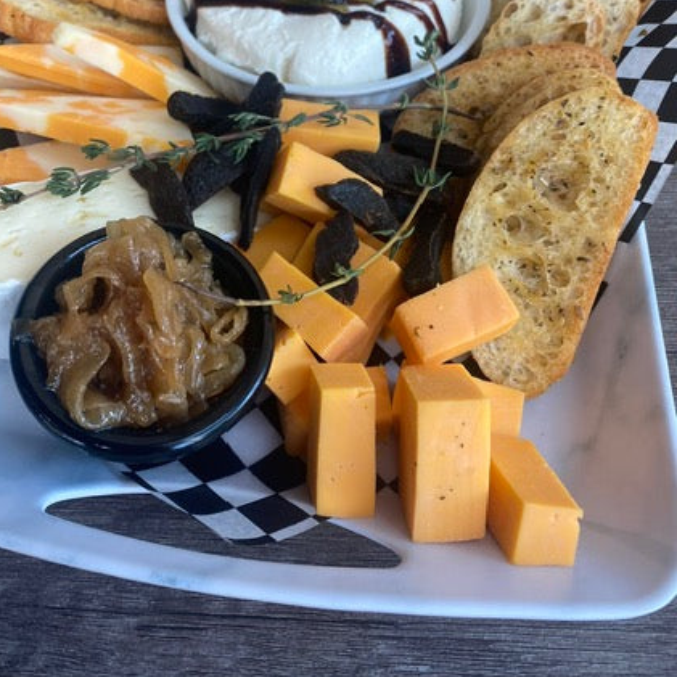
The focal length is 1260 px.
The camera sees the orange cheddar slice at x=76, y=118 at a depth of 0.435 m.
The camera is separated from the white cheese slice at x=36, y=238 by 0.395 m.
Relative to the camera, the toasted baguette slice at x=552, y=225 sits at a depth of 0.400 m.
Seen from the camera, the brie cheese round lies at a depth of 0.459 m.
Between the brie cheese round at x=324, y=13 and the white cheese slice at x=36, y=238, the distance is 0.138 m.
